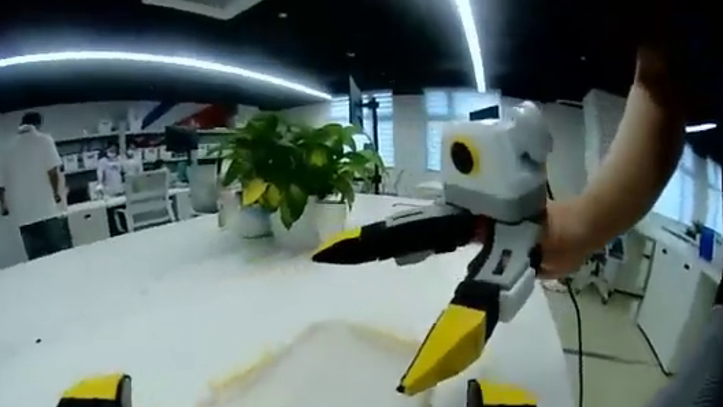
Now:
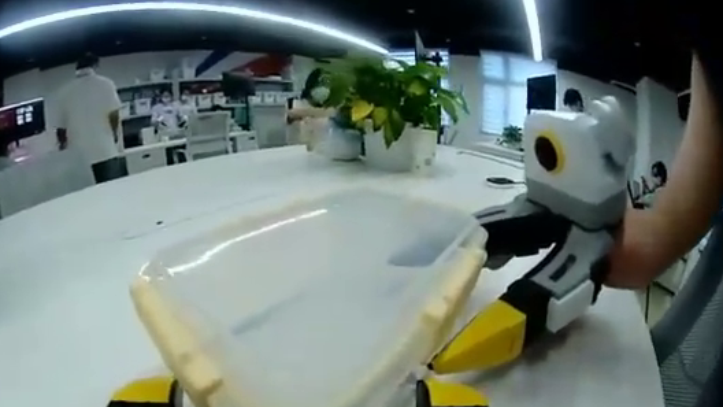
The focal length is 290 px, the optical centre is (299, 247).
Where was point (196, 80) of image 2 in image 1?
[142, 132]
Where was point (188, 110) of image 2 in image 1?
[133, 165]
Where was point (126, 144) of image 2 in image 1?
[70, 201]
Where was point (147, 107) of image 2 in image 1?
[94, 160]
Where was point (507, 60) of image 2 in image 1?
[450, 96]
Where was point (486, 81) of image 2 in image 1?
[430, 119]
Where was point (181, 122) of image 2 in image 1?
[123, 179]
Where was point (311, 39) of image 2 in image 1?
[254, 88]
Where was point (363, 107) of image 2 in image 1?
[256, 188]
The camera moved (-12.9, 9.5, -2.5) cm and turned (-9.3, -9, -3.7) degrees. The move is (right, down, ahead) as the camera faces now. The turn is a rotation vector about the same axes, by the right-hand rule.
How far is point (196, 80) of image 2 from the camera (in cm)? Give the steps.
Match in image 1: (142, 132)
Lens distortion: too large to triangulate
Depth ≈ 464.3 cm
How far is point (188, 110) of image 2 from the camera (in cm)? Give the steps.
Match in image 1: (133, 165)
Lens distortion: too large to triangulate
Depth ≈ 429.5 cm
